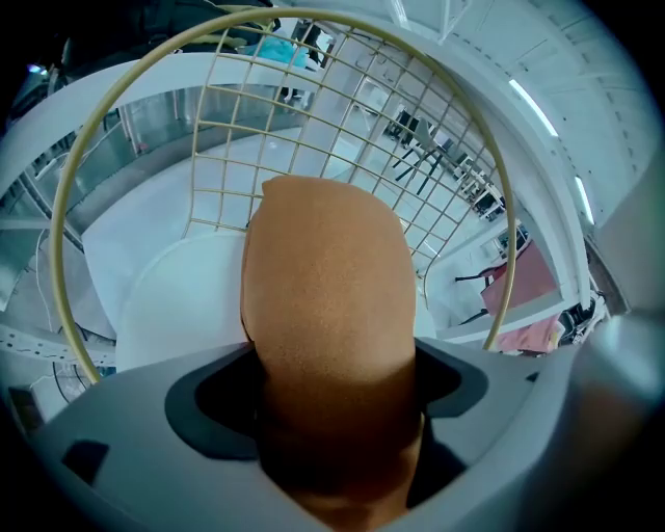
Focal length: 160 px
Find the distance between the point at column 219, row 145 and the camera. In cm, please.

about 64.9 centimeters

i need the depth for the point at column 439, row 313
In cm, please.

about 103.0 centimeters

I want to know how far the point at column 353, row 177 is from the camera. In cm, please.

about 20.3 centimeters

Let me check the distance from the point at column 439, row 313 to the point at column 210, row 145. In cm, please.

about 183.8 centimeters

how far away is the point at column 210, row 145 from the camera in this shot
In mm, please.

about 604 millimeters

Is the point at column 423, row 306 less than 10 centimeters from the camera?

no

